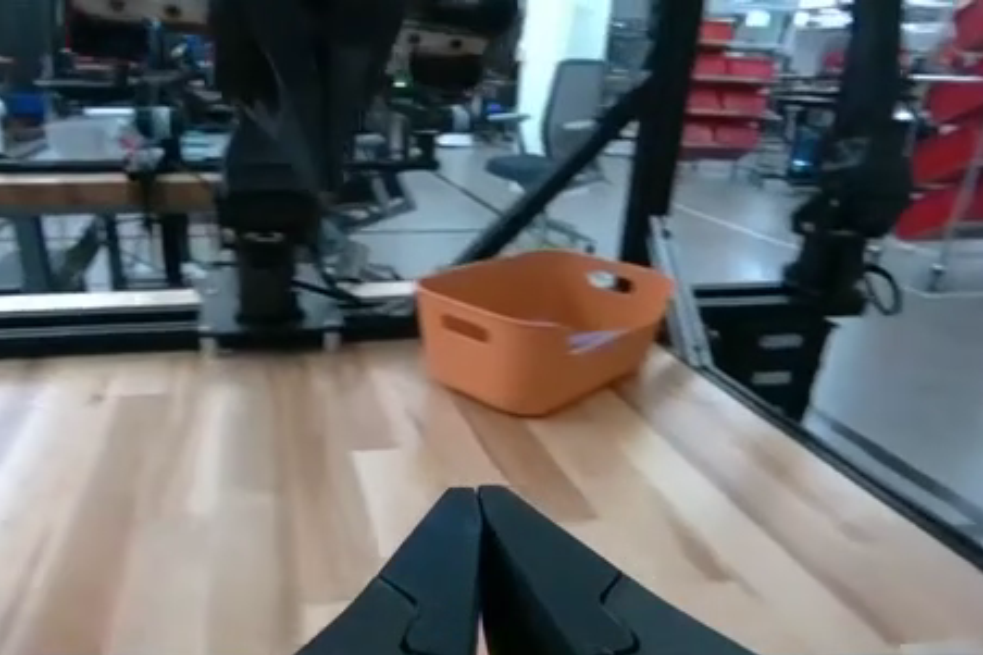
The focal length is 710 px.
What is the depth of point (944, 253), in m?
3.850
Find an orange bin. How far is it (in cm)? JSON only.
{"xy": [551, 336], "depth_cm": 48.2}
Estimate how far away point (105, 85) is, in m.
2.298
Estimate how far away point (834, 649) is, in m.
0.321
